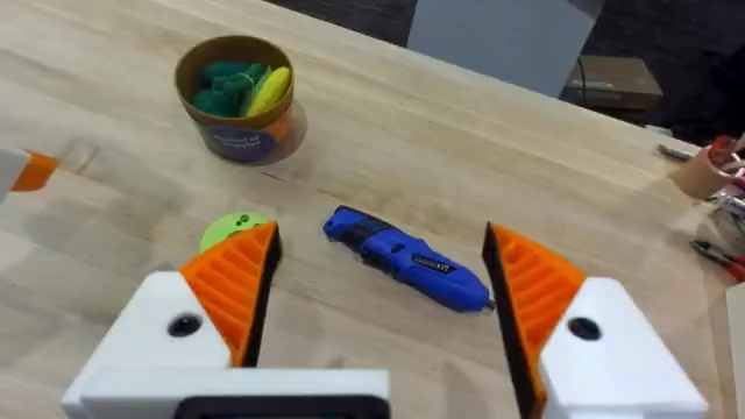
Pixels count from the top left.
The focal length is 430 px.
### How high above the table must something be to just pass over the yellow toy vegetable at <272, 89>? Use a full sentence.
Measured up from the table, the highest point of the yellow toy vegetable at <272, 89> is at 9.3 centimeters.

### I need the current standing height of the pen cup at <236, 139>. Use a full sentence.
In this pose, the height of the pen cup at <236, 139> is 8.9 centimeters.

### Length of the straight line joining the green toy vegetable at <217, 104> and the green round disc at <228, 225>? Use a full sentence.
The direct distance between the green toy vegetable at <217, 104> and the green round disc at <228, 225> works out to 14.5 centimeters.

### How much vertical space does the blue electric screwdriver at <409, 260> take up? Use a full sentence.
The blue electric screwdriver at <409, 260> stands 4.6 centimeters high.

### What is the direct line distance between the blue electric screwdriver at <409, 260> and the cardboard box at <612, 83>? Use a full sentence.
The segment joining the blue electric screwdriver at <409, 260> and the cardboard box at <612, 83> has a length of 179.1 centimeters.

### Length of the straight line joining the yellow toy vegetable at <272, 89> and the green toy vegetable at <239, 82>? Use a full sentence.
The actual distance between the yellow toy vegetable at <272, 89> and the green toy vegetable at <239, 82> is close to 4.0 centimeters.

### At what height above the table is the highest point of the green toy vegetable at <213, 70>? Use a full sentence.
The top of the green toy vegetable at <213, 70> is 7.3 centimeters above the table.

